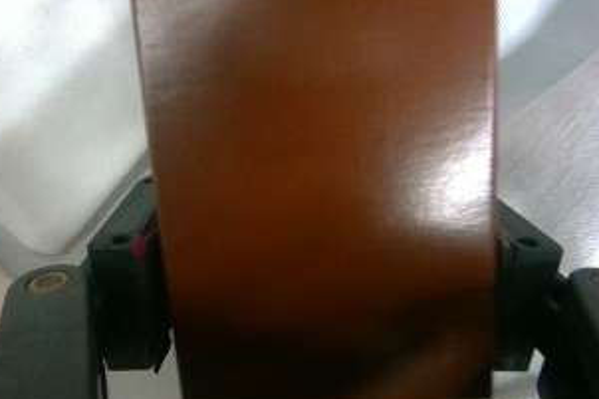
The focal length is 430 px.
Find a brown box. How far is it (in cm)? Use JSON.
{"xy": [320, 171], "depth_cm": 6.7}
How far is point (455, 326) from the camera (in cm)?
7.0
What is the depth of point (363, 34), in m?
0.074
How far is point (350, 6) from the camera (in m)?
0.073
